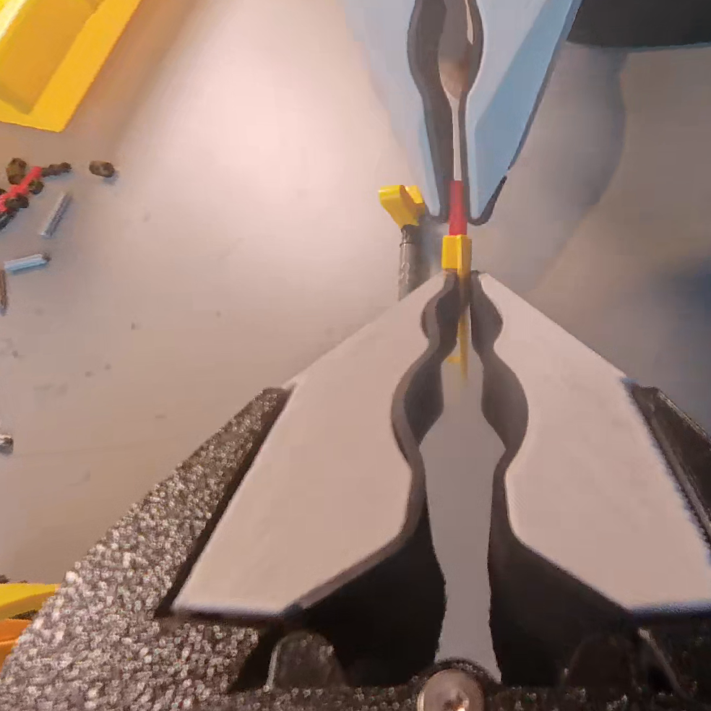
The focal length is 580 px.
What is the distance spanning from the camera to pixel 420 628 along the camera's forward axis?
0.174 meters

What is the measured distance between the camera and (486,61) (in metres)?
0.125

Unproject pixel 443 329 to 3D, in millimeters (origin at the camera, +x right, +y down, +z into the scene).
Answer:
(19, -6, 120)

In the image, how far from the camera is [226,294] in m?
0.253

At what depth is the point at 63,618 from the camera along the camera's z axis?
0.233 feet

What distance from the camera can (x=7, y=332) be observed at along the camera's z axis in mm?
308

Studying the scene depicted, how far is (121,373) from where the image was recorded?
26.6cm

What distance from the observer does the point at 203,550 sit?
0.248 ft

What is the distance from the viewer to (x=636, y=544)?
2.61 inches

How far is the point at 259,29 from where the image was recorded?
298 mm
